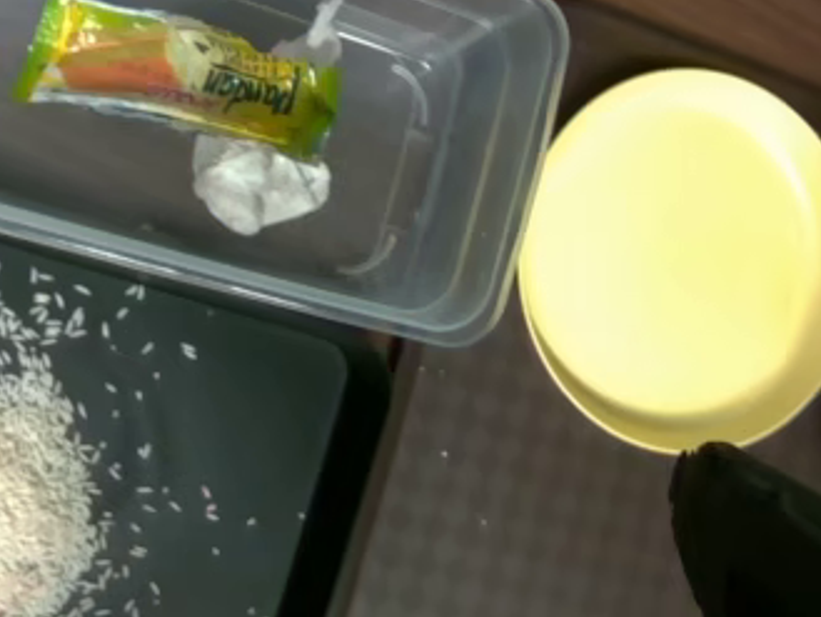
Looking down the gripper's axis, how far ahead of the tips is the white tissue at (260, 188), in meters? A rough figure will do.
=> Depth-wise, along the approach, the white tissue at (260, 188) lies in front of the fingers by 0.24 meters.
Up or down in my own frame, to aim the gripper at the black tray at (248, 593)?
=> In the gripper frame, pointing straight at the black tray at (248, 593) requires the gripper to move down.
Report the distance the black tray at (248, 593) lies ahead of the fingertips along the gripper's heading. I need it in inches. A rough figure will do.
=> Along the tool axis, the black tray at (248, 593) sits beyond the tool tip by 7 inches.
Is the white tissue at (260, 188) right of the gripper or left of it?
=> The side of the gripper that the white tissue at (260, 188) is on is the left.
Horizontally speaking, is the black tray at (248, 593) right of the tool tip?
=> No
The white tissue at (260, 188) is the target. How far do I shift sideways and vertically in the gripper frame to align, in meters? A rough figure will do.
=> To center the white tissue at (260, 188) on the tool axis, the gripper moves 0.02 meters to the left and 0.07 meters down.
